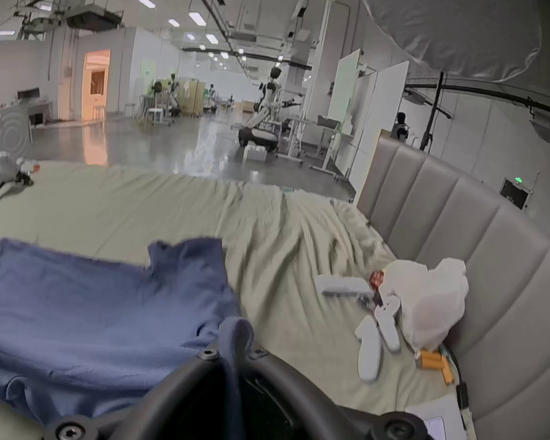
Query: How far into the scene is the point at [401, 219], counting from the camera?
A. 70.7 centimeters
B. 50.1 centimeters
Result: A
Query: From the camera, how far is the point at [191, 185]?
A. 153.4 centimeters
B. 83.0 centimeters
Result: B
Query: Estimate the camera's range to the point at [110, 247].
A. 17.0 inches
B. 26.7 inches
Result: A
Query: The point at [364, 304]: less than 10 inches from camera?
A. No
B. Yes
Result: A
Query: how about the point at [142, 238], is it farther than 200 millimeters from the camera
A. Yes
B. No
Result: A
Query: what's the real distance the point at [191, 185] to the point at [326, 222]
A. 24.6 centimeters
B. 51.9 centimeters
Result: B
